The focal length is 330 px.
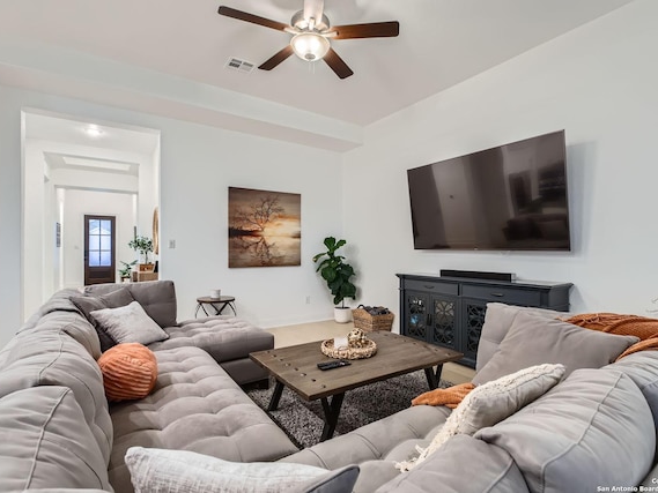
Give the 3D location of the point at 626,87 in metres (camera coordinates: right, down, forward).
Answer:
(2.29, -1.23, 2.54)

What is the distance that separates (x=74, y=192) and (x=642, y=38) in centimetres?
1180

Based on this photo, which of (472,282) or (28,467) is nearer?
(28,467)

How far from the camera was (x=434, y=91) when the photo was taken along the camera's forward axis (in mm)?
3909

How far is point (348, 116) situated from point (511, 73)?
207 centimetres

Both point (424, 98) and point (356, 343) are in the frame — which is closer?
point (356, 343)

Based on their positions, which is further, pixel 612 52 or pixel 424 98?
pixel 424 98

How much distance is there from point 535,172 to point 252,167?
3492 millimetres

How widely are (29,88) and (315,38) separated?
3047 millimetres

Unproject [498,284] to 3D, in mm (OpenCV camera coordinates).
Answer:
(1540, 347, 3003)

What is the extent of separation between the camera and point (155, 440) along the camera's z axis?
51.7 inches

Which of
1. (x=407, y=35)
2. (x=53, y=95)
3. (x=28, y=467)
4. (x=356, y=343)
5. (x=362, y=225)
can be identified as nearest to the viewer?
(x=28, y=467)

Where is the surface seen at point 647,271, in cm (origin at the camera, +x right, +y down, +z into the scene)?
(235, 19, 243)

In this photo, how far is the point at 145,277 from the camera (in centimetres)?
514

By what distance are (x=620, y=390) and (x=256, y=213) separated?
4.42 metres

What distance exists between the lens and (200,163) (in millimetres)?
4406

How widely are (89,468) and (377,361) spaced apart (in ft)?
5.50

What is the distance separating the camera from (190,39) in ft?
9.86

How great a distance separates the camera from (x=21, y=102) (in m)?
3.42

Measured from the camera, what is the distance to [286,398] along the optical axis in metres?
2.53

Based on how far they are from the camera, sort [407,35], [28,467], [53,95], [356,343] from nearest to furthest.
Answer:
[28,467] → [356,343] → [407,35] → [53,95]

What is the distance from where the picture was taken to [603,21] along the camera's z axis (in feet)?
8.71

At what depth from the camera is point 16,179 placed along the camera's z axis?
3409 mm
